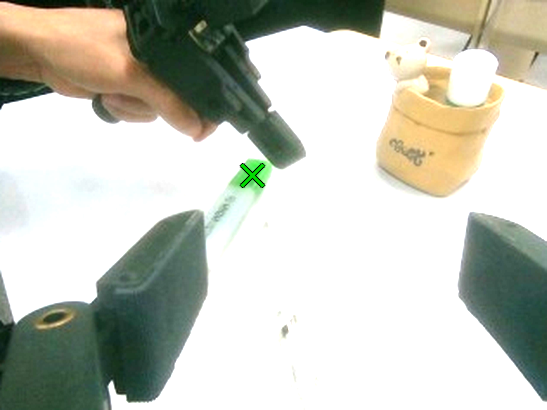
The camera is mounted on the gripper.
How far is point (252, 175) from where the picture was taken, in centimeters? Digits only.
30.1
